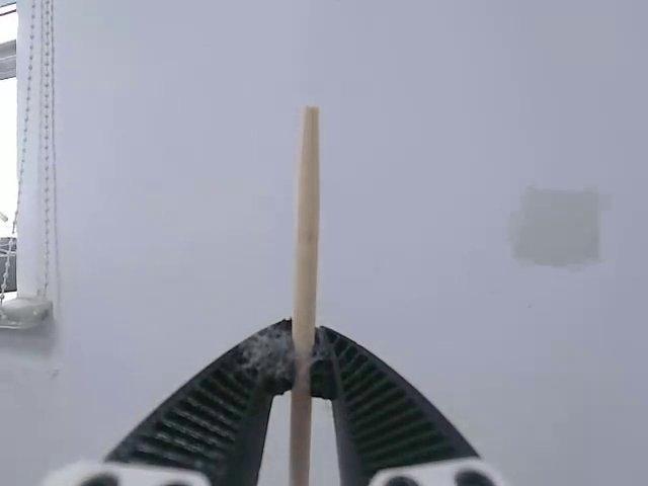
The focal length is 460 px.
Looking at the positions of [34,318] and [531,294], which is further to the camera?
[34,318]

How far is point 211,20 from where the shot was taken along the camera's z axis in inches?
17.57

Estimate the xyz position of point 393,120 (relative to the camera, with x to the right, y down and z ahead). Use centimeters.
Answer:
(5.1, -10.7, 39.6)

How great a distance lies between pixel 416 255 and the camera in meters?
0.398

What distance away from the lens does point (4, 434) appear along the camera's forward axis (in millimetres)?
583

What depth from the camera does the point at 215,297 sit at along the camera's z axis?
475 millimetres

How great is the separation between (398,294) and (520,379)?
0.395 feet

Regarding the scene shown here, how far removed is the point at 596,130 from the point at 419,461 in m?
0.347

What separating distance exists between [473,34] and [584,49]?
8.4cm

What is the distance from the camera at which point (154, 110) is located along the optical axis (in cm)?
47.4

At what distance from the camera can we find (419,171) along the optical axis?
39.1 cm

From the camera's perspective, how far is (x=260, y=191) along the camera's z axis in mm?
446

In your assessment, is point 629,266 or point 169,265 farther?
point 169,265

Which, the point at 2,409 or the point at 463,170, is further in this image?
the point at 2,409

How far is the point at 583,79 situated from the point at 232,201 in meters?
0.322

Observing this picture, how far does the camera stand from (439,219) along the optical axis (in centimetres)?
38.9

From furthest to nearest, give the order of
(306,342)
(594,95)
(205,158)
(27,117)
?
(27,117), (205,158), (594,95), (306,342)

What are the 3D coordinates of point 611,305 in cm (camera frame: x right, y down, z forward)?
(21.3, 4.7, 35.3)

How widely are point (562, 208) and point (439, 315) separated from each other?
131 mm

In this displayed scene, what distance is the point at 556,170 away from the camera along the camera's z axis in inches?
14.14

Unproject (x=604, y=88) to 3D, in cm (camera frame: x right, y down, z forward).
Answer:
(20.4, -11.7, 34.5)

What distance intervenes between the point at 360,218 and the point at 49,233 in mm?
376

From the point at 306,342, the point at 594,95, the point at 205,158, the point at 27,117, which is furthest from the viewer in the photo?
the point at 27,117
